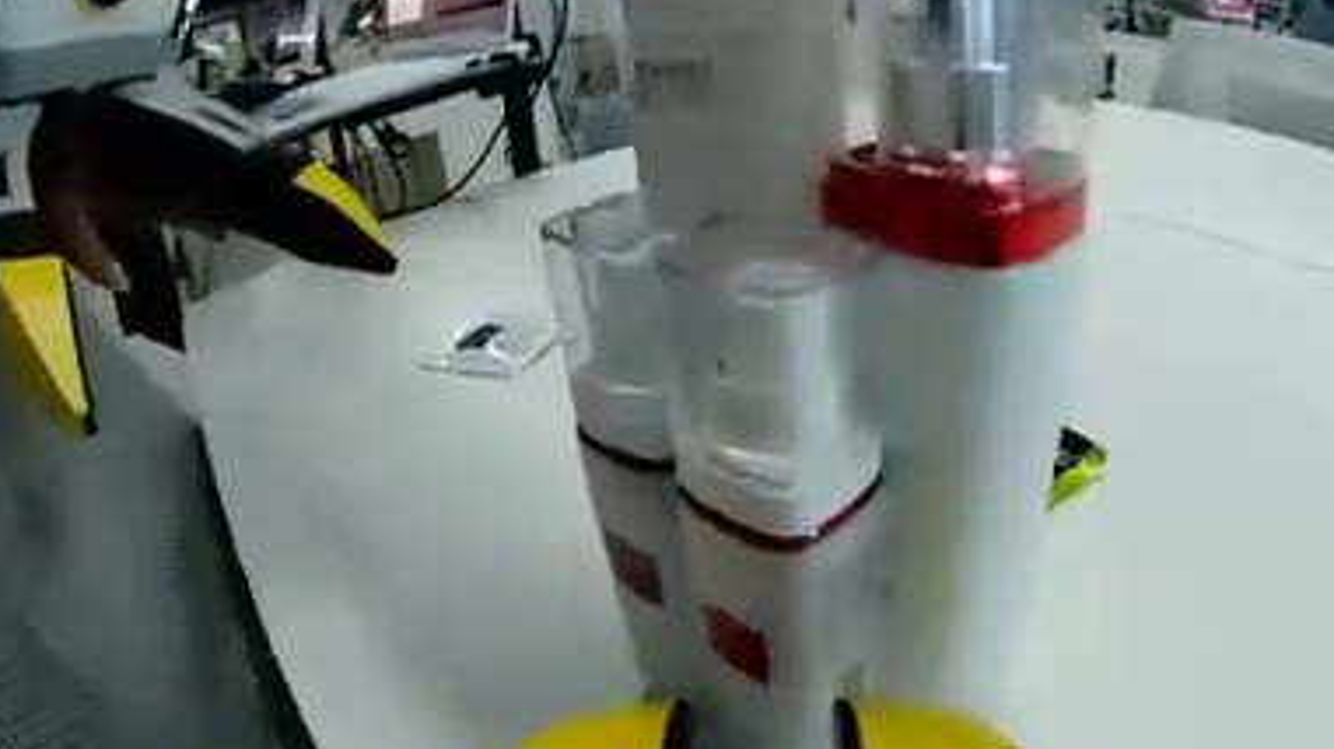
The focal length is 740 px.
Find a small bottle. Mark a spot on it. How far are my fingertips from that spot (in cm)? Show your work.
Where the fingertips would meet: pixel (826, 672), depth ≈ 12.8 cm
Small bottle: pixel (779, 442), depth ≈ 10.2 cm
Forward = object depth − fingertip depth = 10.2 − 12.8 = -2.6 cm
Right of the fingertips ≈ -0.9 cm
Down from the fingertips ≈ -4.6 cm
Straight-line distance = √(forward² + right² + down²) = √((-2.6)² + (-0.9)² + (-4.6)²) = 5.4 cm
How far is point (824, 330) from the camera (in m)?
0.10
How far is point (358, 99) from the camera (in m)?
0.52
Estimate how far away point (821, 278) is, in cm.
10.0
